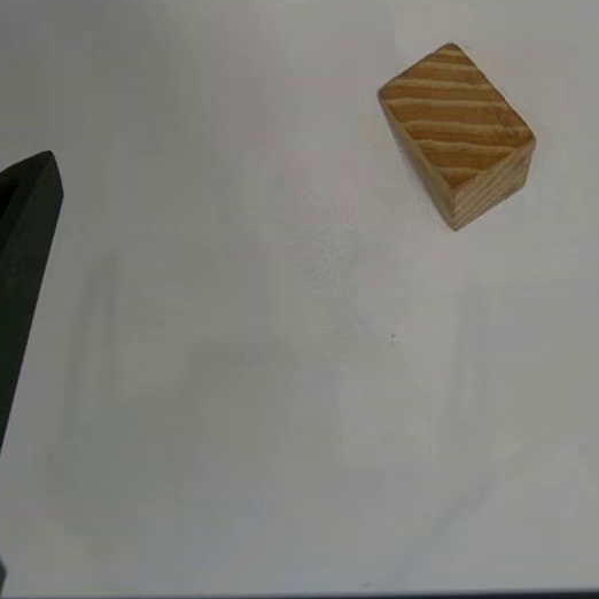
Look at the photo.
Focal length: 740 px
### How wide should I open the fingers to get around the rectangular block at (x=465, y=137)?
2.8 centimeters

### distance camera the rectangular block at (x=465, y=137)
18.7 centimeters

### Give the true size of the rectangular block at (x=465, y=137) along its longest axis.
4.4 centimeters

